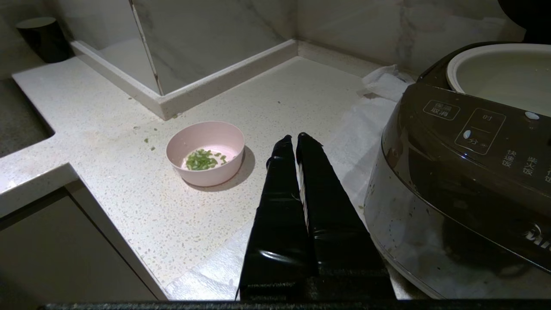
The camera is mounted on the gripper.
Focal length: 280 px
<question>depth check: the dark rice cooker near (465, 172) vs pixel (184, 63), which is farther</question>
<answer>pixel (184, 63)</answer>
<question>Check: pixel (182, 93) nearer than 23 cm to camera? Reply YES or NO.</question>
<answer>NO</answer>
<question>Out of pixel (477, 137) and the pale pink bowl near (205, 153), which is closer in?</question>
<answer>pixel (477, 137)</answer>
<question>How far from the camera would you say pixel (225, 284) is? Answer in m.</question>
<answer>0.301 m</answer>
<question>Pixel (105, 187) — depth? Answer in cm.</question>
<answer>42.0 cm</answer>
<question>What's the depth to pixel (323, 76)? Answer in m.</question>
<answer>0.662 m</answer>
